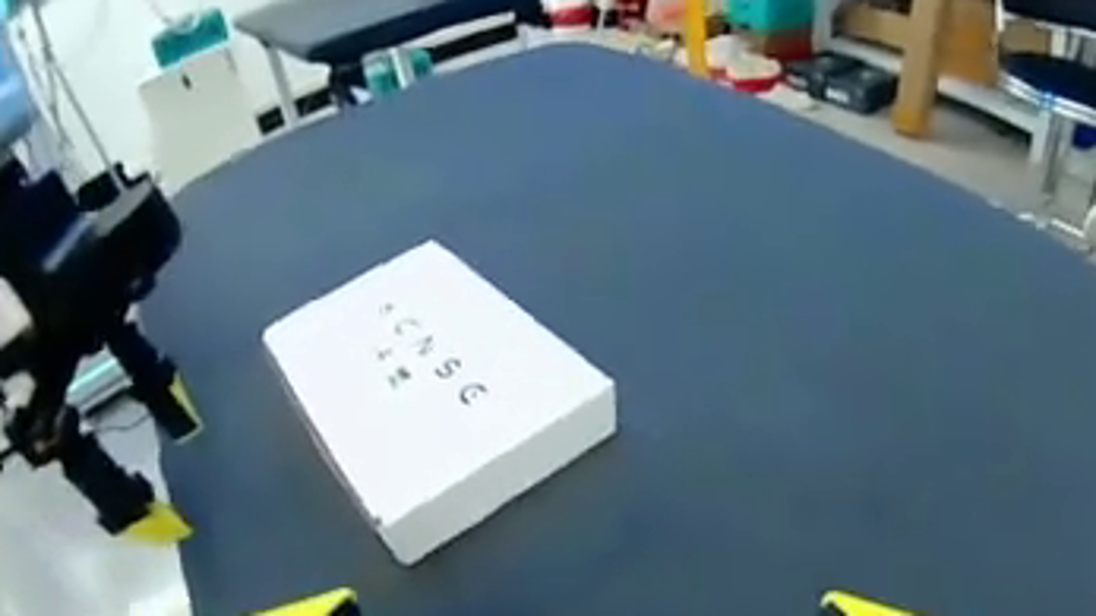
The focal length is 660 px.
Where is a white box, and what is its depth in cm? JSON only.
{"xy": [446, 402], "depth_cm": 35.6}
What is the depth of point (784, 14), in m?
2.530
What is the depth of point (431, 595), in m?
0.310
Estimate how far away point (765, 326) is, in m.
0.432
